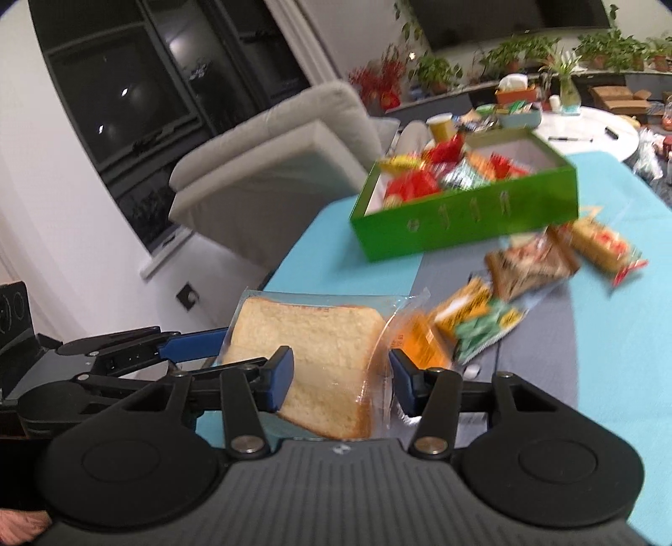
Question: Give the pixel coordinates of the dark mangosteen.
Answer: Not visible

Question: Which is closest to the camera between the point at 76,245 and the point at 325,182?
Answer: point at 325,182

Question: At what distance from the camera does the point at 210,390 appear? Give it in centimetres.
Answer: 8.2

Question: Point to a yellow-red pack, then give the depth in centimetres.
Answer: 605,243, 21.0 cm

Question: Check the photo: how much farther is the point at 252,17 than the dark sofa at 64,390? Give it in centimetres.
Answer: Not in view

Question: Determine whether the brown pack at 529,264 is located at a distance greater than 10 cm from the camera.
Answer: Yes

Question: Is the pale sofa at 269,167 in excess of 130 cm from the lens?
Answer: No

